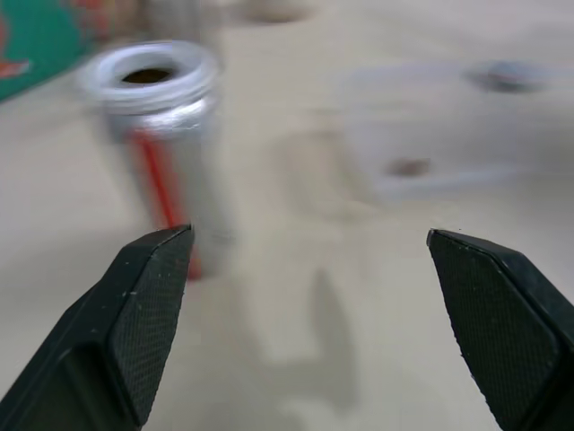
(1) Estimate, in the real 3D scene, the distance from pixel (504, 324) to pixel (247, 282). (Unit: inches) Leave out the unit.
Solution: 6.1
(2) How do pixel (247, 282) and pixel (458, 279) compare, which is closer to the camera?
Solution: pixel (458, 279)
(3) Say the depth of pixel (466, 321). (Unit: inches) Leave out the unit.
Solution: 3.3
